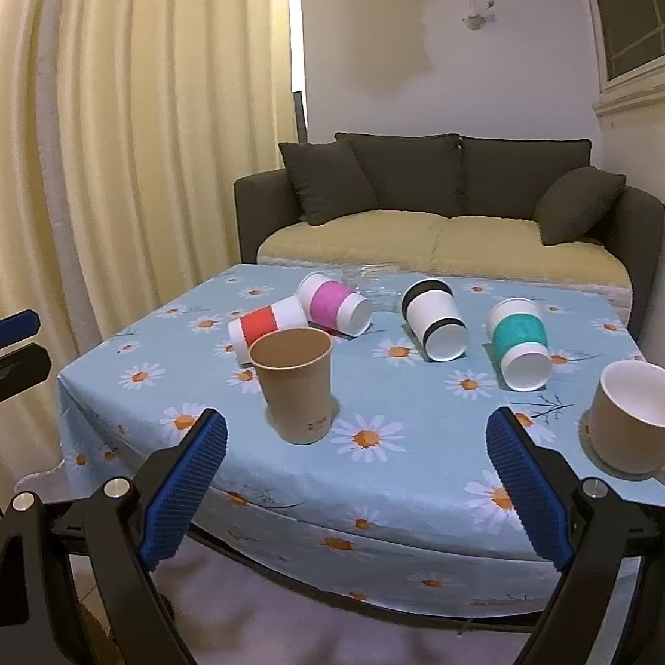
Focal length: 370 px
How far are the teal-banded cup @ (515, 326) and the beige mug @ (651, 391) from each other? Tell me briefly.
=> Just about 6.6 inches.
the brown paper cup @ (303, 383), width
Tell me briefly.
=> It measures about 2.2 inches.
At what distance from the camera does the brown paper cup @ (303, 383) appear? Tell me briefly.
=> I'd say 11.1 inches.
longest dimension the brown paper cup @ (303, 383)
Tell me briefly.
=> It's about 4.1 inches long.
